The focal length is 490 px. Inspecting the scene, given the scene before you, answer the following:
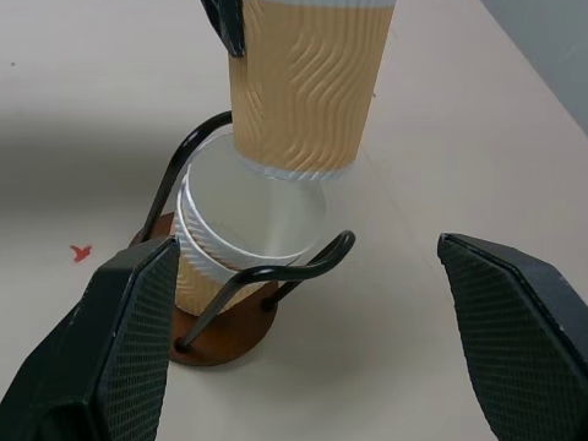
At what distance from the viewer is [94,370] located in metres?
0.061

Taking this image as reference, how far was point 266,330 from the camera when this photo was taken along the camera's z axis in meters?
0.307

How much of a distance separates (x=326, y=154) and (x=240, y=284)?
6.6 cm

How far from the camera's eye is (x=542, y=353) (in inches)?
2.84

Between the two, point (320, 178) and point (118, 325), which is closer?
point (118, 325)

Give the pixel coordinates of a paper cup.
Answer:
(228, 237)

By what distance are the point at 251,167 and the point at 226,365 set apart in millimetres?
151

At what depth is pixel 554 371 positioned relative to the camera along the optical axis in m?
0.070

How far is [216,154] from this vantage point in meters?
0.223

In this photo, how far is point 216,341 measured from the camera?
289 millimetres

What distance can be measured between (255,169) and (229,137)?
0.129 feet

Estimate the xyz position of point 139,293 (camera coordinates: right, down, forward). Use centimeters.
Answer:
(-2.4, 1.1, 7.5)

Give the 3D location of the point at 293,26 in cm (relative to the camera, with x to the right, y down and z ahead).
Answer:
(0.0, -6.4, 15.8)

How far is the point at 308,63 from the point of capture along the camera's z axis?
16.5 centimetres

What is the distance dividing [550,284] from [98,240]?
10.80 inches

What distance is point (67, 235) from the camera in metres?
0.291

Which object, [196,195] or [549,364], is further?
[196,195]

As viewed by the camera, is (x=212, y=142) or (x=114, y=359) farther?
(x=212, y=142)
